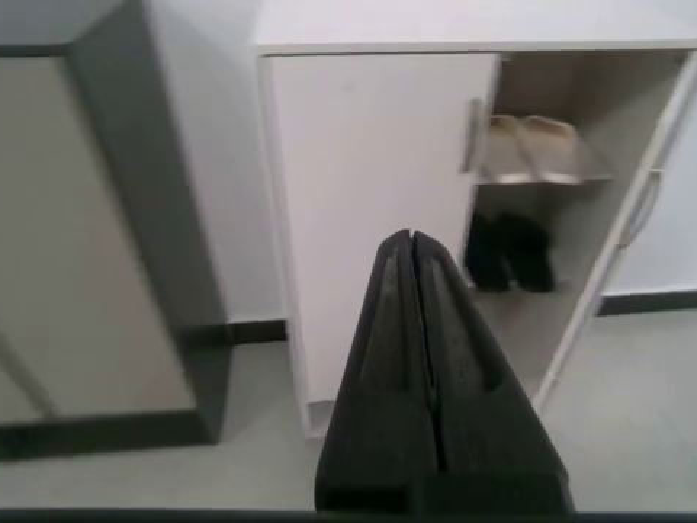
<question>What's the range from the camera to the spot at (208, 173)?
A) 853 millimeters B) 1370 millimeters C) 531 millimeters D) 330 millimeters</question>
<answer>A)</answer>
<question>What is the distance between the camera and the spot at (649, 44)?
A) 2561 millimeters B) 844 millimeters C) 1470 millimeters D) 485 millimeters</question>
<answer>D)</answer>
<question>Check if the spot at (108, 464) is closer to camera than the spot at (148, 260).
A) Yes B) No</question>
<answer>B)</answer>
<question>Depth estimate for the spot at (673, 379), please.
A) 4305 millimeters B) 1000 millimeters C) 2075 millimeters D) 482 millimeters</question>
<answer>B)</answer>
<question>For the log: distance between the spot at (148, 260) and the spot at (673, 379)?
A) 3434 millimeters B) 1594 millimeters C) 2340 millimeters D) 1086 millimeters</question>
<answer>D)</answer>
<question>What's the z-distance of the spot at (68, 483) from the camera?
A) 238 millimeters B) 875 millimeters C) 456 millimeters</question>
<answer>B)</answer>
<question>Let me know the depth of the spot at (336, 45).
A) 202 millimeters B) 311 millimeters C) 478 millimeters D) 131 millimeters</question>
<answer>C)</answer>
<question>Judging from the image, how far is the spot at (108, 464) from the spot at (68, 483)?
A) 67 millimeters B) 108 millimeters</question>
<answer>A)</answer>
